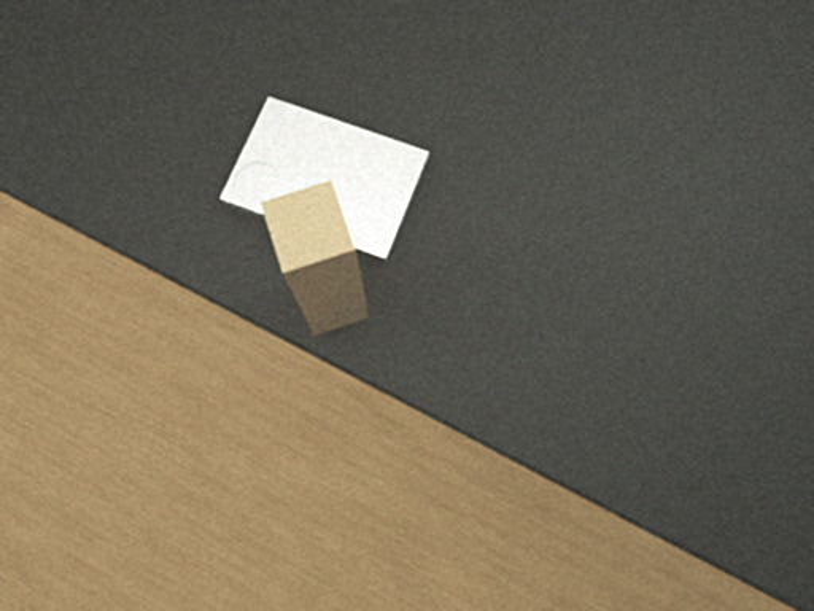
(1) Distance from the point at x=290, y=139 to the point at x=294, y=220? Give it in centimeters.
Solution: 29 centimeters
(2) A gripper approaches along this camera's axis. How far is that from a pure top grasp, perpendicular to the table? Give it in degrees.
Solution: 16°
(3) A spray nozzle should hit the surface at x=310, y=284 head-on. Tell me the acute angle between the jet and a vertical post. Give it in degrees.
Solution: 90°
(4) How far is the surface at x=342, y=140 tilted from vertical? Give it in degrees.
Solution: 90°
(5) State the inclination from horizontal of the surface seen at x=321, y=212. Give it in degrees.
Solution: 0°
